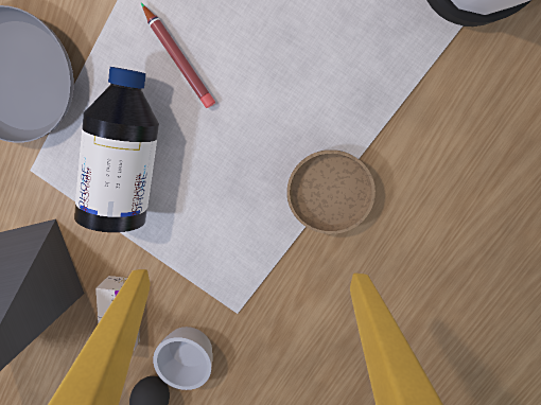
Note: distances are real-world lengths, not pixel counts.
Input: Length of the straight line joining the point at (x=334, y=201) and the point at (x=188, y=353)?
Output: approx. 24 cm
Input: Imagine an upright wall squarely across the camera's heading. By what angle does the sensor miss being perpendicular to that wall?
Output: approx. 18 deg
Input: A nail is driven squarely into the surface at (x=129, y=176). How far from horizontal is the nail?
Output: approx. 43 deg
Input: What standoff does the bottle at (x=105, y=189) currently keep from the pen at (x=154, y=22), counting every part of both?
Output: approx. 3 cm
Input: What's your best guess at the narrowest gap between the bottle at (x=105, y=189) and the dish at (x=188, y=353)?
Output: approx. 13 cm
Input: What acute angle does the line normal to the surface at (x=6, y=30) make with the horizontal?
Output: approx. 90 deg
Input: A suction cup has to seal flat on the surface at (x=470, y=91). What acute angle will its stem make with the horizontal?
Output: approx. 90 deg
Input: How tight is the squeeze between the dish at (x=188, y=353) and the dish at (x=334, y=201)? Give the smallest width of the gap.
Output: approx. 17 cm
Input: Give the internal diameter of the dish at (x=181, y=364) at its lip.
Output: approx. 5 cm
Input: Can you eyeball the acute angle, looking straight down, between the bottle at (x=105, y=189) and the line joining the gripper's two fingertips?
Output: approx. 80 deg
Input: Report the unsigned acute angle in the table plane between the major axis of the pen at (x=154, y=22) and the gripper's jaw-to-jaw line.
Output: approx. 54 deg
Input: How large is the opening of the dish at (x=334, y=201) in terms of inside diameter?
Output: approx. 7 cm
